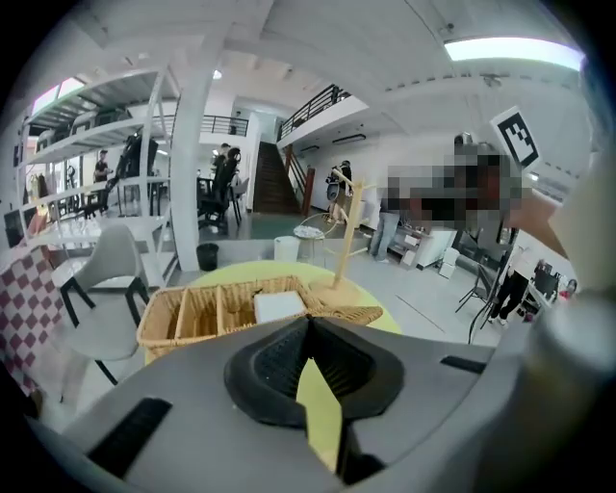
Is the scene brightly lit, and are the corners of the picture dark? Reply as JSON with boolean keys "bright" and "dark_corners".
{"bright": true, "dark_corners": true}
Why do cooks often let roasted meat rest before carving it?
So it keeps more of its juices
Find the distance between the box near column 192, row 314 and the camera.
0.23 meters
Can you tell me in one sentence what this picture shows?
A wide, fisheye view past a gripper shows a divided wicker basket and a wooden stand on a round yellow-green table, in a white, open workspace with people, shelves and a staircase in the background.
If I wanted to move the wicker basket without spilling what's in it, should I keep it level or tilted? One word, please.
Level
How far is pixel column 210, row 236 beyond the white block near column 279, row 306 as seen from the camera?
1.41 meters
